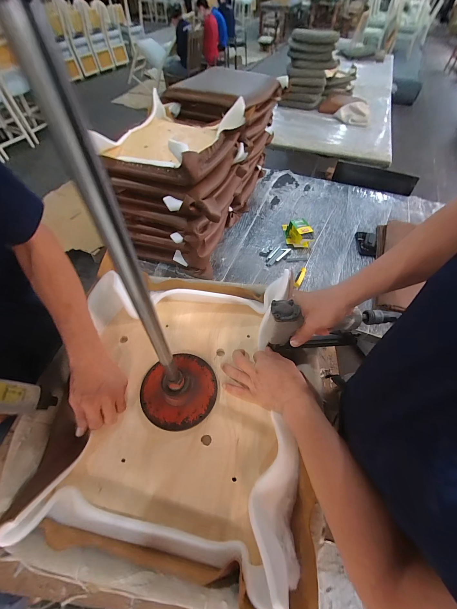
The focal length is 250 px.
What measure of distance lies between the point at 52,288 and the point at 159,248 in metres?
0.696

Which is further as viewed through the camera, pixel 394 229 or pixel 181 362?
pixel 394 229

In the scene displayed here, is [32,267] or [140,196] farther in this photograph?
[140,196]

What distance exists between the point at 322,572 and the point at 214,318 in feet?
1.542

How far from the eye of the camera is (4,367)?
1.443 feet

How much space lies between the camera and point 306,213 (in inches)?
54.29

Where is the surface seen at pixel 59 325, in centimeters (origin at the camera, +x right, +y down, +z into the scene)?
(-29.0, 3.7, 42.7)

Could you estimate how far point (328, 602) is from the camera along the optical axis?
36.8 centimetres

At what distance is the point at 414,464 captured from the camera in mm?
185

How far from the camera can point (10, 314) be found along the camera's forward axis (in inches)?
17.97

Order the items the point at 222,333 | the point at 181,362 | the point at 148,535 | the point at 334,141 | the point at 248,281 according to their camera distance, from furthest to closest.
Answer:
the point at 334,141, the point at 248,281, the point at 222,333, the point at 181,362, the point at 148,535

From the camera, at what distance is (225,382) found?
498 mm

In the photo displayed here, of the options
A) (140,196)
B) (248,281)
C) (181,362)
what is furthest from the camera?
(248,281)

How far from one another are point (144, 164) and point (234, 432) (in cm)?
86.5

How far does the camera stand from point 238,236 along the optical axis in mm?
1281

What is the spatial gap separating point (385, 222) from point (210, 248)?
3.202 ft

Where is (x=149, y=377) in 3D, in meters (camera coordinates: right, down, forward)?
(-0.159, 0.146, 0.498)

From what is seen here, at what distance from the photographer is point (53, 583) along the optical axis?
1.216 ft

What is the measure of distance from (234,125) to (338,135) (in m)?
1.864

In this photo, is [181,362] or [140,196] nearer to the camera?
[181,362]

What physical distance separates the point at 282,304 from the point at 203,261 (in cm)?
70.8

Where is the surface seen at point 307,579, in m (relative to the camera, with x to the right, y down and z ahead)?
(0.098, 0.341, 0.308)

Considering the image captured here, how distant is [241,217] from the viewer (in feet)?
4.471
